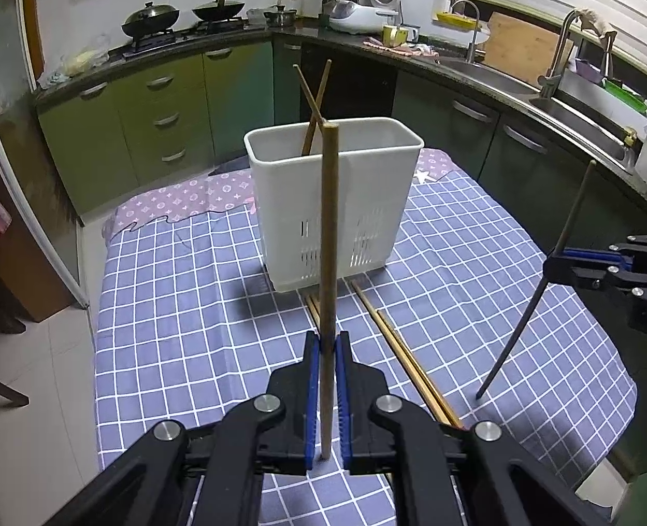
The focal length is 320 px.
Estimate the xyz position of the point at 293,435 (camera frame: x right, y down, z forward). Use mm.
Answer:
(-8, 43, 71)

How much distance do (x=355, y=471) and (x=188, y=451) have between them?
42 millimetres

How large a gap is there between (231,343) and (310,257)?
11.3 cm

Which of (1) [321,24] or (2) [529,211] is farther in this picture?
(1) [321,24]

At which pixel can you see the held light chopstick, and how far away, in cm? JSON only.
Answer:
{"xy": [328, 286], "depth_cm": 12.2}

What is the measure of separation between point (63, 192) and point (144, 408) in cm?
168.2

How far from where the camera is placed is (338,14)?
122.4cm

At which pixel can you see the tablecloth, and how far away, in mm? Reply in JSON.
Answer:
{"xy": [184, 297], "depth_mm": 326}

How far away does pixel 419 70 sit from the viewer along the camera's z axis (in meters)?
0.86

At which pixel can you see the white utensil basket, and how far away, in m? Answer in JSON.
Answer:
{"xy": [373, 198], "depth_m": 0.276}

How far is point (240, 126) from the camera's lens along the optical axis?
1708 millimetres

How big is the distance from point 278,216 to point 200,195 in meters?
0.25

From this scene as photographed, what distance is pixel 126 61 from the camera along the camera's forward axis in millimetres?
1058

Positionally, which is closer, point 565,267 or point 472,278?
point 565,267

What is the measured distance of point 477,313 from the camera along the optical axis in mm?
328

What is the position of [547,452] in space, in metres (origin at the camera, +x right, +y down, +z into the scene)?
(0.220, 0.187, 0.214)

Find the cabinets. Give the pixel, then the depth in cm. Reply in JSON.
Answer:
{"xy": [147, 121], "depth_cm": 132.5}

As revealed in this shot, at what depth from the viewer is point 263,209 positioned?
0.25 m

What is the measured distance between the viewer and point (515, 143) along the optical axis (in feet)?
2.38

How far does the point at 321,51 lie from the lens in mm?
1183

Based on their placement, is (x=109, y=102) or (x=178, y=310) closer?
(x=178, y=310)
